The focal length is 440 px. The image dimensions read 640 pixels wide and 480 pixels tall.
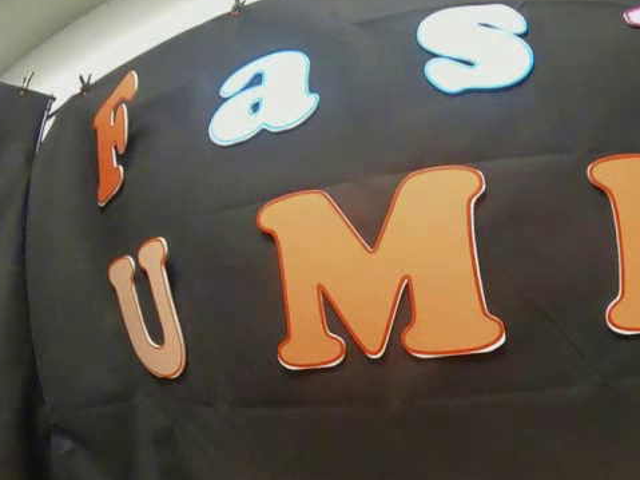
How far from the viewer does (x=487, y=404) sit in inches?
19.45

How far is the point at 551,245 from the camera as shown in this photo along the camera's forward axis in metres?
0.497

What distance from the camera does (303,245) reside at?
0.629 m

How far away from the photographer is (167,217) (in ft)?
2.490

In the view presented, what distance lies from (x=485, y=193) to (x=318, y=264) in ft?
0.838

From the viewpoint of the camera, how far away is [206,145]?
752 millimetres

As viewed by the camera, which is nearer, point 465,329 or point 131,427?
point 465,329

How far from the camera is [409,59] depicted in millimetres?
630

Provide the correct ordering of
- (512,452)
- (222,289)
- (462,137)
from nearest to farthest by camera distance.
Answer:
(512,452), (462,137), (222,289)

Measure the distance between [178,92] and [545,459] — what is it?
3.247ft

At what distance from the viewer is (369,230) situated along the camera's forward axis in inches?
23.61

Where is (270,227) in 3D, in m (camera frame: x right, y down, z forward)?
(-0.076, -0.023, 0.659)

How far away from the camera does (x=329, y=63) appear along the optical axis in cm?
68.5

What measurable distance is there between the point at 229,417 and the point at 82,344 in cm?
35.5

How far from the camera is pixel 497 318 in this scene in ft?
1.655

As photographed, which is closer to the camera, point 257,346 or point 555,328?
point 555,328

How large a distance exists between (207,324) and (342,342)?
25.1 centimetres

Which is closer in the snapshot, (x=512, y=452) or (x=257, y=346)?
(x=512, y=452)

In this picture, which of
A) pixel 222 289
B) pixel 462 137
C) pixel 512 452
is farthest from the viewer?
pixel 222 289

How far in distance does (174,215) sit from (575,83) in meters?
0.694

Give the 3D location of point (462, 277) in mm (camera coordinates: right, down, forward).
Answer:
(182, 51, 525)

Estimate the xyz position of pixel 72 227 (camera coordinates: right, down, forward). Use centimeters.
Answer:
(-53.5, -6.6, 82.0)

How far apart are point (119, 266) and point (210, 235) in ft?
0.727
